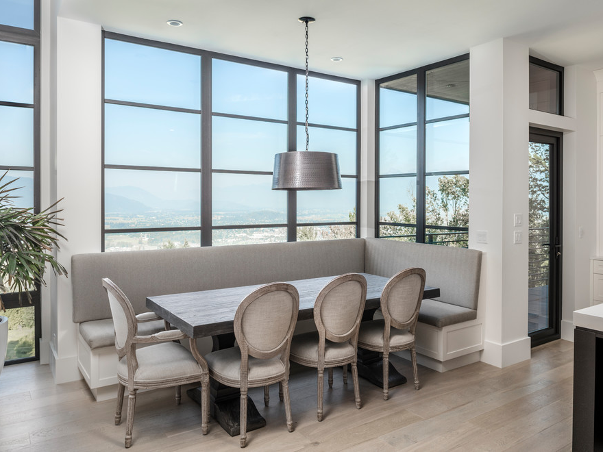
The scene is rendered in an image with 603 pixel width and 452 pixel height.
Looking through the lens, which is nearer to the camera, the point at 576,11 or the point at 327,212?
the point at 576,11

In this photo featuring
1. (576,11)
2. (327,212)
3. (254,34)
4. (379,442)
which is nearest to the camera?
(379,442)

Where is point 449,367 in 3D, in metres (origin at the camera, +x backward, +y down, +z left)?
(-3.75, 1.18, -1.23)

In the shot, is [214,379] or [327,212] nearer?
[214,379]

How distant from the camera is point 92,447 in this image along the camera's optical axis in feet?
8.33

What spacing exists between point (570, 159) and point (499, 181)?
4.33ft

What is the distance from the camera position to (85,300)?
3.47m

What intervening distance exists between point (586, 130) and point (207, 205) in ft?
12.7

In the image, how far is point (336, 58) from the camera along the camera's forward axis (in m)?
4.39

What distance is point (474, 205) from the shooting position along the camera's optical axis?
13.1ft

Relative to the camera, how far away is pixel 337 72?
492 centimetres

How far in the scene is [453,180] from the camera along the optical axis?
4368 mm

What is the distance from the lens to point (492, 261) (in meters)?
3.86

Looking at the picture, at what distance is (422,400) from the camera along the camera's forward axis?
10.4 ft

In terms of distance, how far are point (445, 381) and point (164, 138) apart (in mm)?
3090

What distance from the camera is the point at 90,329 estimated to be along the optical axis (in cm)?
325

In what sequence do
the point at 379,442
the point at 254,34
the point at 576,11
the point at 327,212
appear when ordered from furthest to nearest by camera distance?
the point at 327,212 → the point at 254,34 → the point at 576,11 → the point at 379,442

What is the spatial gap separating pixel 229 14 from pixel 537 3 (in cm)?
216

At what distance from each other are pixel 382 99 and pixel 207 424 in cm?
391

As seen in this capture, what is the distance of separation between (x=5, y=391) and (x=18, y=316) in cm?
78

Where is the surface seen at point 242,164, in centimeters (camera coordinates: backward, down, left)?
(-445, -60, 58)

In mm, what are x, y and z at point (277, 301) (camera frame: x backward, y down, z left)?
(-2569, 426, 136)

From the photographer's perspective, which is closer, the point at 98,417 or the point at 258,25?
the point at 98,417
